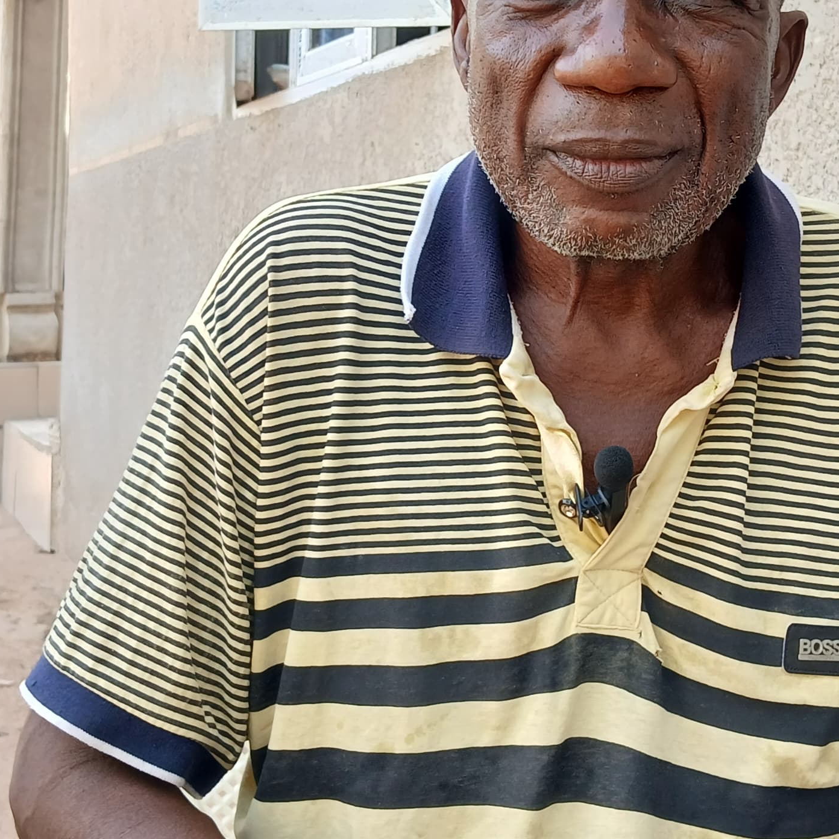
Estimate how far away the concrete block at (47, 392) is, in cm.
850.0
